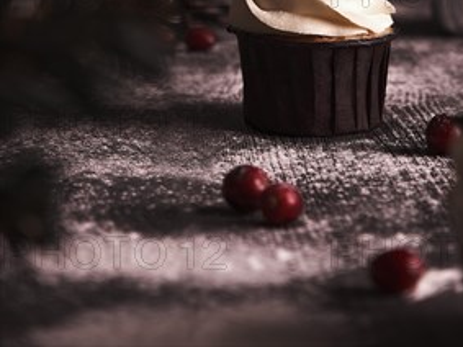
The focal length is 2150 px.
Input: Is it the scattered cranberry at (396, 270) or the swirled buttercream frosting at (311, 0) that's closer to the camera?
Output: The scattered cranberry
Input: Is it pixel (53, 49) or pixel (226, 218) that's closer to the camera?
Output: Pixel (53, 49)
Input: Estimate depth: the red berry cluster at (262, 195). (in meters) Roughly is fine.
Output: ~0.79 m
